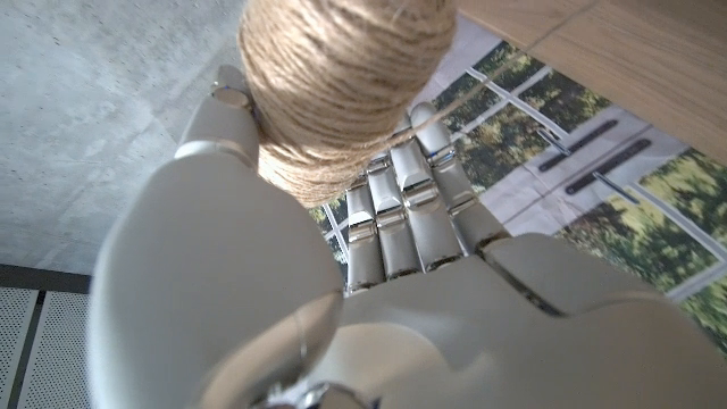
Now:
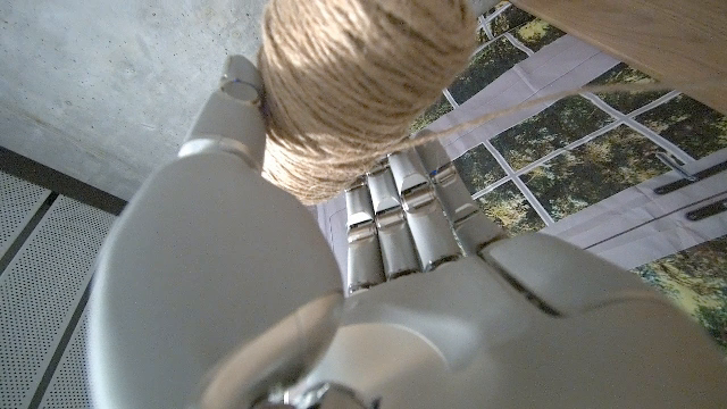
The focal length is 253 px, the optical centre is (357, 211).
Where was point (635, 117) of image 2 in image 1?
[518, 95]
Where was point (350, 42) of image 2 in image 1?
moved
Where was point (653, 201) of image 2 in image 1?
[539, 179]
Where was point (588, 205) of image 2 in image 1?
[486, 189]
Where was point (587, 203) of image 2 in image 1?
[484, 188]
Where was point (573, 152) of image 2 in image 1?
[469, 135]
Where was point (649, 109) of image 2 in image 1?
[528, 86]
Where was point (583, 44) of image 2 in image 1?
[469, 23]
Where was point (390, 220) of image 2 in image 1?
moved
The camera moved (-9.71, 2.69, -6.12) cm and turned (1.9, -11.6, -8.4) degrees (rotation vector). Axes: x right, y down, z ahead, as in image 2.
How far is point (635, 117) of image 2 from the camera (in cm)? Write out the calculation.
Match in image 1: (518, 95)
Lens distortion: small, but non-square pixels can throw off triangulation
Depth ≈ 45.5 cm
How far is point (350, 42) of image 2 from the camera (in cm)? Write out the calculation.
Match in image 1: it moved, so can't triangulate
Depth ≈ 7.4 cm
